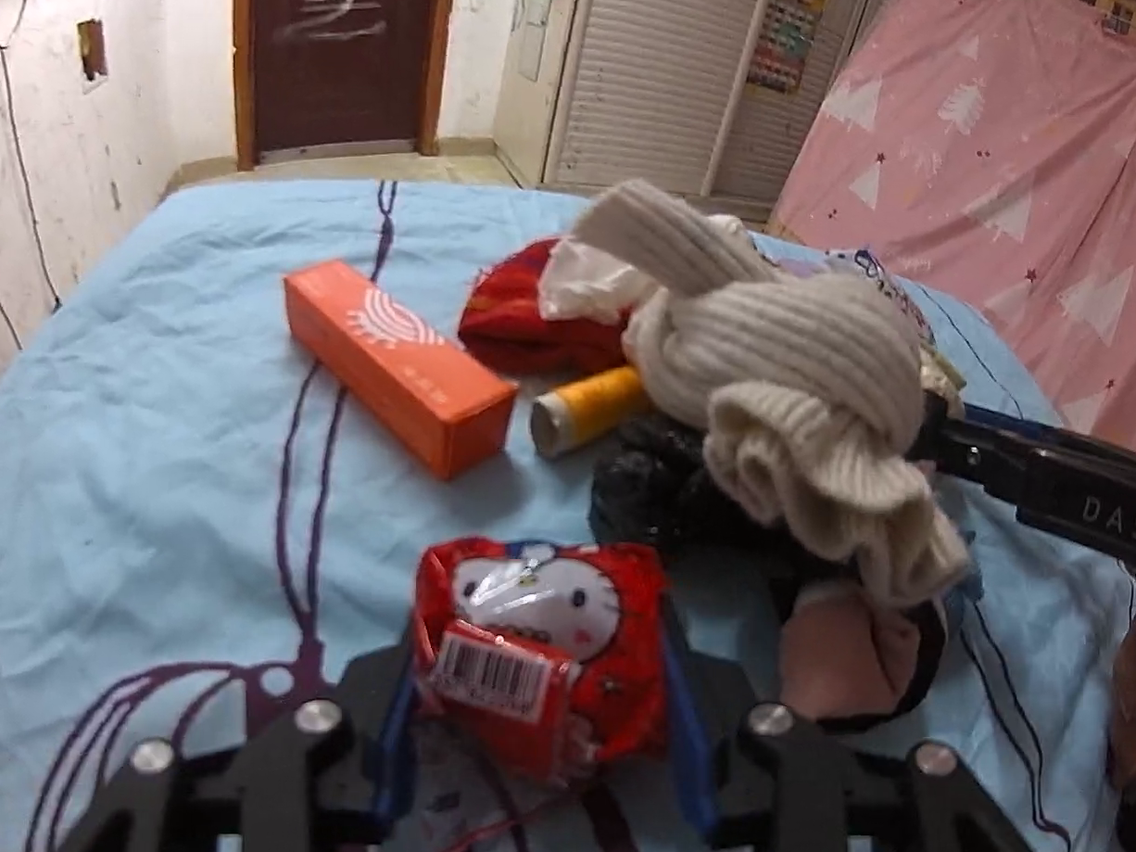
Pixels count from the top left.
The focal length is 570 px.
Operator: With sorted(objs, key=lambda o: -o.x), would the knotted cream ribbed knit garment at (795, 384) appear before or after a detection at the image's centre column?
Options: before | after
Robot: before
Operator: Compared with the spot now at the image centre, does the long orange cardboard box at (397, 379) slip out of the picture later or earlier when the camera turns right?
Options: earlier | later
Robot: earlier
